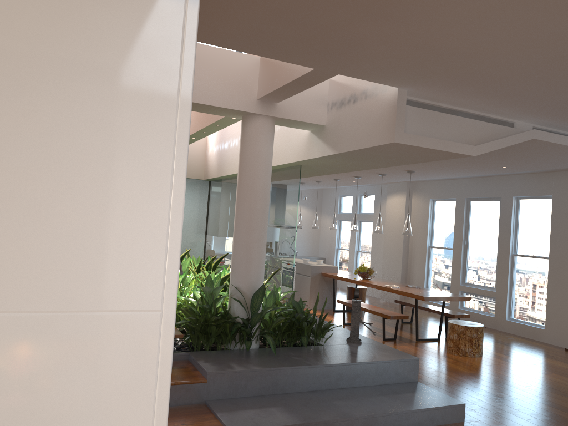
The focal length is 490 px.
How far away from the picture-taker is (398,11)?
2.59 m

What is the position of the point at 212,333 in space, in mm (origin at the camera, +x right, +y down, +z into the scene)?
(-643, 1080, 4402)

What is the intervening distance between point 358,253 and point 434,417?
8.75m

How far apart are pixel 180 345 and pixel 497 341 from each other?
5243 mm

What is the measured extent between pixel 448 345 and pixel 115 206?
642 centimetres

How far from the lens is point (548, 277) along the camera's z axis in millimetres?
7777

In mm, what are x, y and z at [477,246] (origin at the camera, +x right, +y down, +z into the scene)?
(3622, 629, 9216)

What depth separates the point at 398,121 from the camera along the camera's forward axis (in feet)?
12.9

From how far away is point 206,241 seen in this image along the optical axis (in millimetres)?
8869

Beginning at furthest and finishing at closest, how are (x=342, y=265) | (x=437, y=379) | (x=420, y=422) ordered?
1. (x=342, y=265)
2. (x=437, y=379)
3. (x=420, y=422)

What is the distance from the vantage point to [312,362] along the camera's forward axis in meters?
4.28

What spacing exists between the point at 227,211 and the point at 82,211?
6.97 meters

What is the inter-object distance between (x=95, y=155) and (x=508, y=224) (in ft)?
28.4

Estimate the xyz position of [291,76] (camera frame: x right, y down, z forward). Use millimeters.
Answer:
(60, -1099, 3971)

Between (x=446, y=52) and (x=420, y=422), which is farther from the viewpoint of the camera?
(x=420, y=422)

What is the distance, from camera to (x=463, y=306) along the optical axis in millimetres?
9407

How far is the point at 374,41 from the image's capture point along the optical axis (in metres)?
3.02

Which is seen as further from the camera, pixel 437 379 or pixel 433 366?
pixel 433 366

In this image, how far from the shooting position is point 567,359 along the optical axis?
670cm

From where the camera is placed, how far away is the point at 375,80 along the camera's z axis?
12.5 feet

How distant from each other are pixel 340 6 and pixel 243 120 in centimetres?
228

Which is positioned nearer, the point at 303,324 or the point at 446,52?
the point at 446,52

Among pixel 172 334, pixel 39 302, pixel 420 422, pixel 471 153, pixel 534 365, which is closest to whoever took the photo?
pixel 39 302
